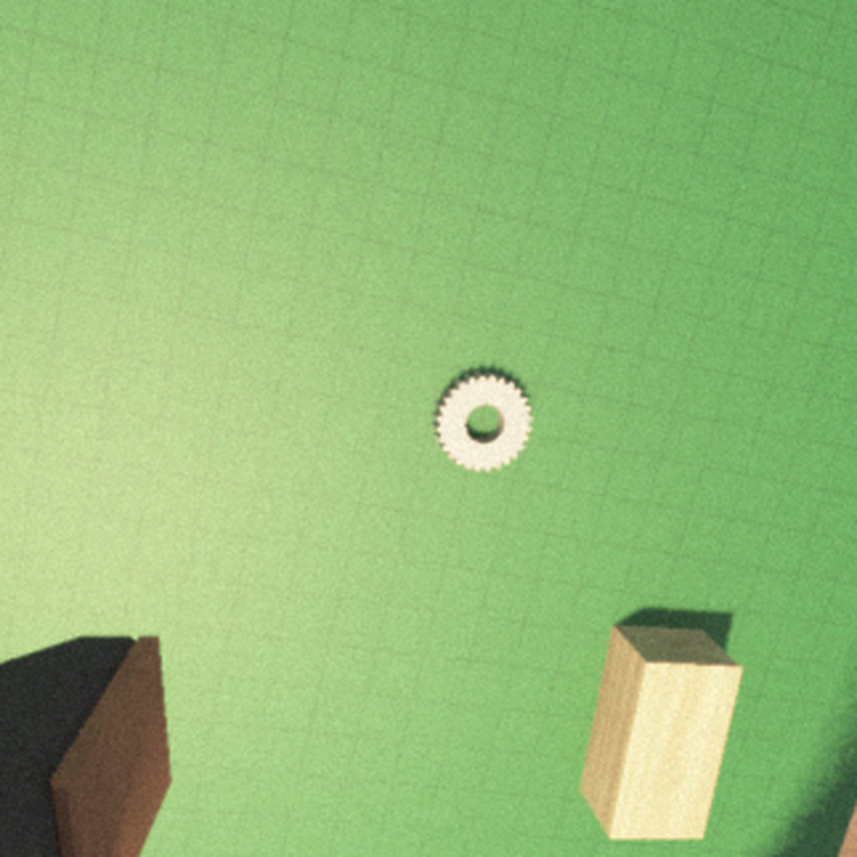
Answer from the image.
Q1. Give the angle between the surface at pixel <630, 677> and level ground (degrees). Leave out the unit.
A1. 89

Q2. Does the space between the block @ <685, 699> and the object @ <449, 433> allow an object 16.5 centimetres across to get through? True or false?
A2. false

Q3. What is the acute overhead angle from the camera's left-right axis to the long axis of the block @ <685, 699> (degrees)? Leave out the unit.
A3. 81

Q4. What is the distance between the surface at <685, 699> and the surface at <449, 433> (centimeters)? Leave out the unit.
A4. 12.1

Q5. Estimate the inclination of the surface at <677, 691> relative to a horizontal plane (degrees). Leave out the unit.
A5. 0

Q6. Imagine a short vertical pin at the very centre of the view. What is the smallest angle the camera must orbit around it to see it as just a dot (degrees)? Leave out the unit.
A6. 18

